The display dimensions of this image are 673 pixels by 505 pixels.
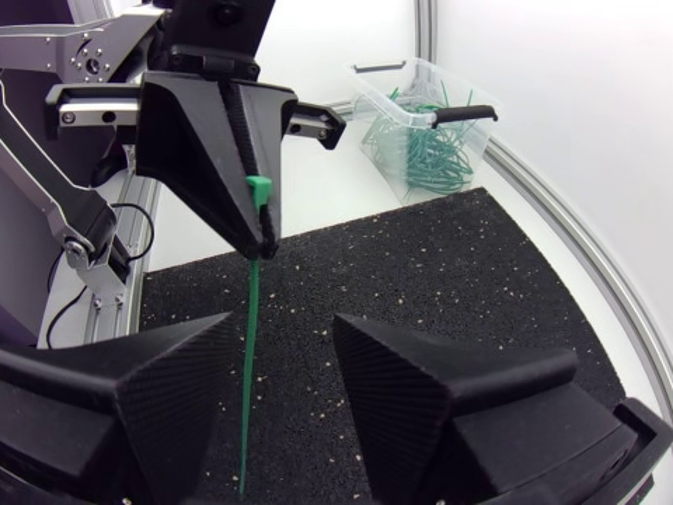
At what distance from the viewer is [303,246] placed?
1.484 feet

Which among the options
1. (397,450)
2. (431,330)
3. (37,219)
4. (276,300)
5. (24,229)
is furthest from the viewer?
(37,219)

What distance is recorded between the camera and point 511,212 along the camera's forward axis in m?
0.495

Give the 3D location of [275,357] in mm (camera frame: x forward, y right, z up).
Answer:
(342, -66, -119)

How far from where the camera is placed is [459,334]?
350mm

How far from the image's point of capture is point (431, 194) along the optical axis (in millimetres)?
513

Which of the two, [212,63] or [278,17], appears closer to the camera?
[212,63]

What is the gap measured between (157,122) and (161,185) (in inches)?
22.67

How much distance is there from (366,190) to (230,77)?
433 millimetres

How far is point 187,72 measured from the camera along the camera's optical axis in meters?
0.120

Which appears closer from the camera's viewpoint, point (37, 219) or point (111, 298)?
point (111, 298)

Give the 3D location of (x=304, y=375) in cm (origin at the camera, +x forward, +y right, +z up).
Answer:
(32.8, -3.1, -13.3)

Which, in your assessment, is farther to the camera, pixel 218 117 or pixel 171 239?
pixel 171 239

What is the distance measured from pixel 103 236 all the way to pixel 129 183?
0.307 meters

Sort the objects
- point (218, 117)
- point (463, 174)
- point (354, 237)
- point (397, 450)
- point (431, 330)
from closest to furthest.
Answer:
point (397, 450) → point (218, 117) → point (431, 330) → point (354, 237) → point (463, 174)

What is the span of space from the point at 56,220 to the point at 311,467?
397 mm

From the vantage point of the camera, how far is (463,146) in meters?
0.450

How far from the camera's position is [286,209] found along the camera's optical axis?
1.720ft

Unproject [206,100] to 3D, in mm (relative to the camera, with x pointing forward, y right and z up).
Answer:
(105, -48, 59)

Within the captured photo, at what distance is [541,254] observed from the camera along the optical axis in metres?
0.417

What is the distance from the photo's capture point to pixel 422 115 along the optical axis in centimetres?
36.6

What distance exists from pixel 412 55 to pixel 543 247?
1.859ft

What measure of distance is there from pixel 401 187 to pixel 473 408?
47.1cm
